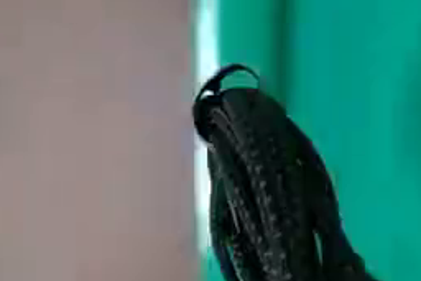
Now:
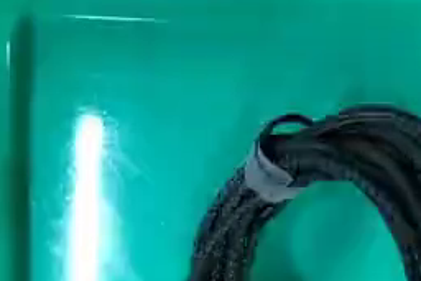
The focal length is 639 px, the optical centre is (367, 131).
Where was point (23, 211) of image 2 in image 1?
[279, 45]
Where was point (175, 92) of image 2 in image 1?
out of view
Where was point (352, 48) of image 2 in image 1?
out of view
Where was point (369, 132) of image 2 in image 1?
moved
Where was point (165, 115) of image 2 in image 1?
out of view
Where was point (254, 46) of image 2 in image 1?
out of view
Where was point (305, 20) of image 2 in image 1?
out of view
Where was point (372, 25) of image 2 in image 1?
out of view
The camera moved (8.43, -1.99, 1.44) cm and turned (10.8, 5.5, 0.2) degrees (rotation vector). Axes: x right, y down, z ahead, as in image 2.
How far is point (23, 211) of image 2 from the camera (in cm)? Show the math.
Match in image 1: (279, 45)
Lens distortion: small
With the camera's turn undone = (279, 45) rotated by (-10.8, -5.5, -0.2) degrees = (216, 166)
Parallax in x = 216 - 23 = 193 px
Pixels from centre = 216 - 367 = -151 px
Depth = (focal length * move right - pixels from centre * move ahead) / parallax = (639 * 8.43 - (-151) * 1.44) / 193 = (5386.77 - (-217.44)) / 193 = 5604.21 / 193 = 29.0 cm
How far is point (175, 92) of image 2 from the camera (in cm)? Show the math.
Match in image 1: out of view, so can't triangulate
Estimated depth: about 26.2 cm
